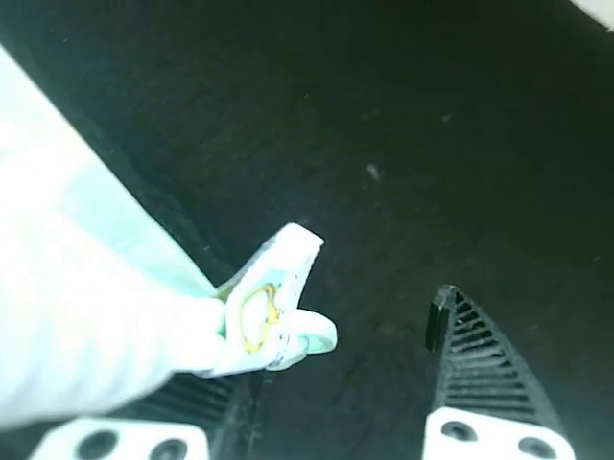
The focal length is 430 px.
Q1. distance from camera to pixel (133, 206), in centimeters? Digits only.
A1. 22.0

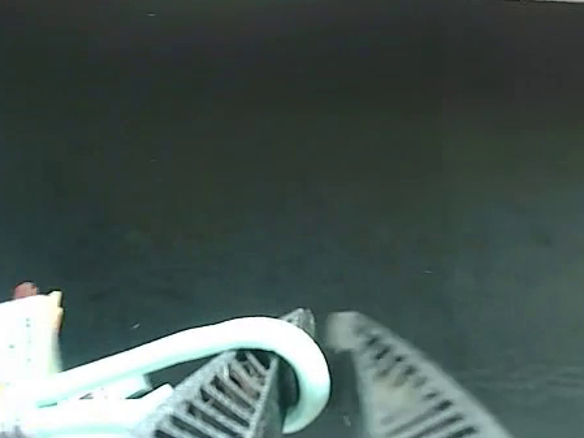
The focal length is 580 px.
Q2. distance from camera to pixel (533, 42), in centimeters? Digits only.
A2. 47.7

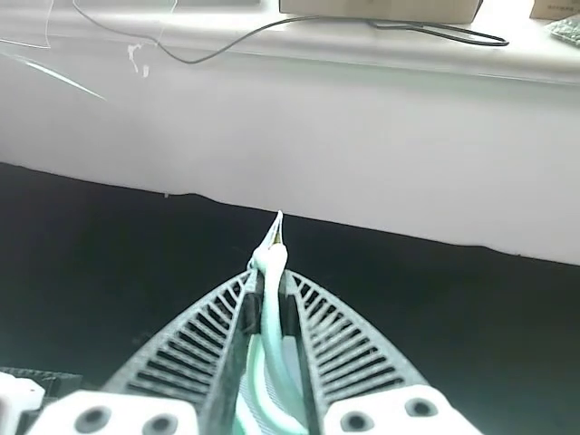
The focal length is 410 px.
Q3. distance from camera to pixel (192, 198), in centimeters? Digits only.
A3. 67.2

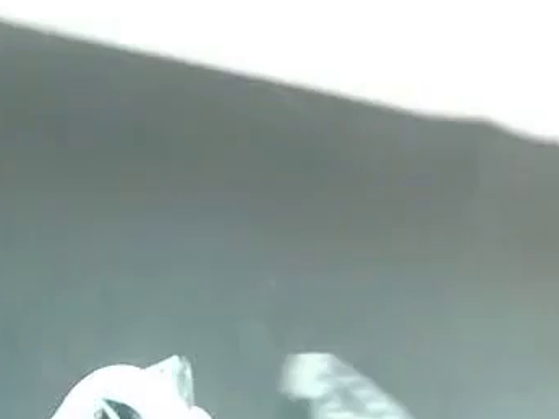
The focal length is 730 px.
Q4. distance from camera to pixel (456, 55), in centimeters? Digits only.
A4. 45.9

